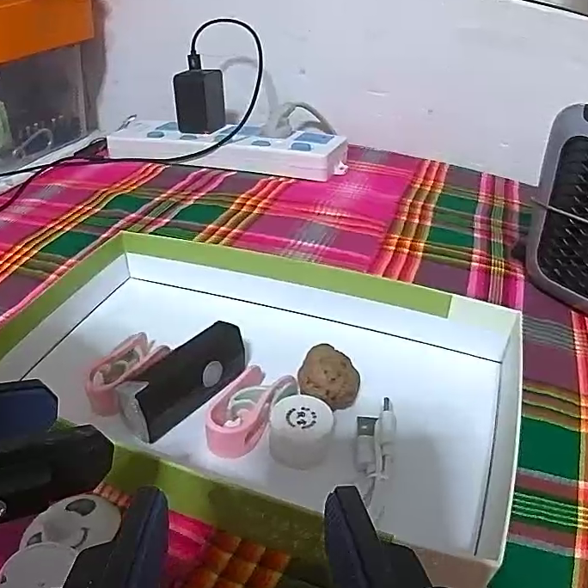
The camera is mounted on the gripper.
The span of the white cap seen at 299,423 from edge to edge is 26 mm.
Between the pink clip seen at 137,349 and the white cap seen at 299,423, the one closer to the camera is the white cap.
